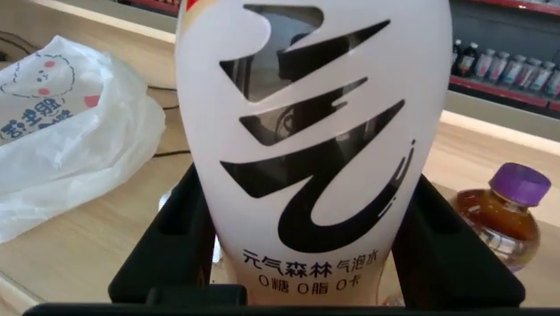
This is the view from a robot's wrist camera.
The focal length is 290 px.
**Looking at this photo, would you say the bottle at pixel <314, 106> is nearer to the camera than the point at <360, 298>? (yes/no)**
yes

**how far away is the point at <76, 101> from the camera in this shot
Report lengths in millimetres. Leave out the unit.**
471

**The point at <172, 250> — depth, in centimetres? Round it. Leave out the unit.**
7

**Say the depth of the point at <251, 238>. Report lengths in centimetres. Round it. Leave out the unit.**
8

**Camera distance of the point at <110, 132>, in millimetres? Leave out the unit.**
346

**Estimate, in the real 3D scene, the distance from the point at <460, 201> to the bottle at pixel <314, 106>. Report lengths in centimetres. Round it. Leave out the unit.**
22

